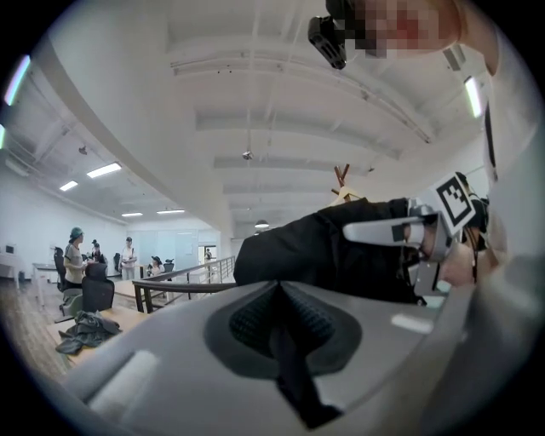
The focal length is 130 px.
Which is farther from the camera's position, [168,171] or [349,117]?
[349,117]

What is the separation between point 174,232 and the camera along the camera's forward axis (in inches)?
190.92

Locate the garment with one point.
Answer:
(315, 247)

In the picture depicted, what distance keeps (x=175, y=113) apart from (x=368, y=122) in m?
3.897

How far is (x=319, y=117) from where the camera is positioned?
2.276 meters

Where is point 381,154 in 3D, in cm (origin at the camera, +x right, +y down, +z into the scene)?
(355.9, -210.3, 333.7)

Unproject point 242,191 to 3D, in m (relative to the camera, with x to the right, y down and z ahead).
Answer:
(-1.328, -1.052, 5.066)

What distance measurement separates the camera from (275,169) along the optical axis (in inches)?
163.36

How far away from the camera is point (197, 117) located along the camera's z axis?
1954mm

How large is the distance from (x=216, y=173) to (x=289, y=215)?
14.230ft

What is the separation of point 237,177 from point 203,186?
1.595 metres

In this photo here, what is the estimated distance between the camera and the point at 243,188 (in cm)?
507.7

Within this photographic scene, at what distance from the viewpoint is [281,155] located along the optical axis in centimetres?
353.9

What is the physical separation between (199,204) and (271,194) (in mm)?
3273

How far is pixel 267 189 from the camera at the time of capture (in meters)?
5.231

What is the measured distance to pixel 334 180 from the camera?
16.909 feet

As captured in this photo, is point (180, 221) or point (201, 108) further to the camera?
point (180, 221)

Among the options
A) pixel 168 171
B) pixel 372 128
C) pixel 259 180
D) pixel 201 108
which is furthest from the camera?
pixel 259 180
